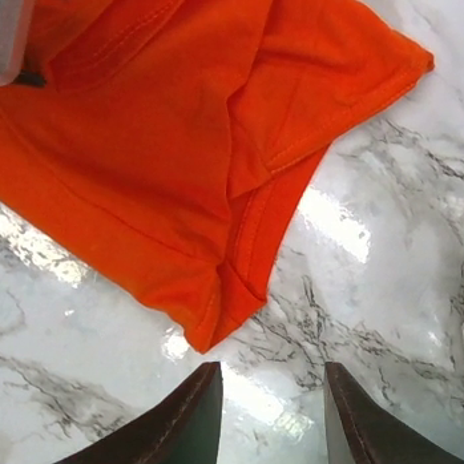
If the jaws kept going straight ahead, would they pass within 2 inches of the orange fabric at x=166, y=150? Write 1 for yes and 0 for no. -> 0
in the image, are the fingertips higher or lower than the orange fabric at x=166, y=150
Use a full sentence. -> In the image, the fingertips appear lower than the orange fabric at x=166, y=150.
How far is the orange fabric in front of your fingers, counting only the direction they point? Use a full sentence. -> The forward offset of the orange fabric from the gripper's fingertips along the tool axis is 7.1 inches.
